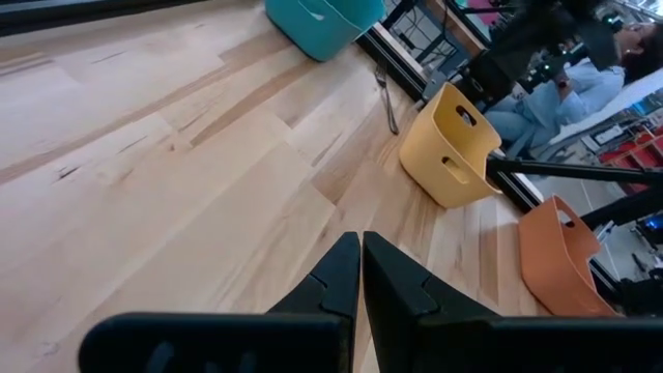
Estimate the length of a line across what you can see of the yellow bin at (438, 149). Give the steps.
Real size: about 14.5 cm
Edge pixels: (418, 116), (495, 193)
Apparent size = sqrt((495 - 418)^2 + (193 - 116)^2) = 109 px
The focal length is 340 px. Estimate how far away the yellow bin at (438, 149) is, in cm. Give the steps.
Distance from the camera = focal length * real size / apparent size = 340 * 14.5 / 109 = 45.2 cm
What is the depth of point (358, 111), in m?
0.49
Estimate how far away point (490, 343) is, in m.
0.04
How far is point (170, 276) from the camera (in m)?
0.22
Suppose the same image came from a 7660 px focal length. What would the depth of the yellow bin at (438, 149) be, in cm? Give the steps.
Distance from the camera = focal length * real size / apparent size = 7660 * 14.5 / 109 = 1019.0 cm
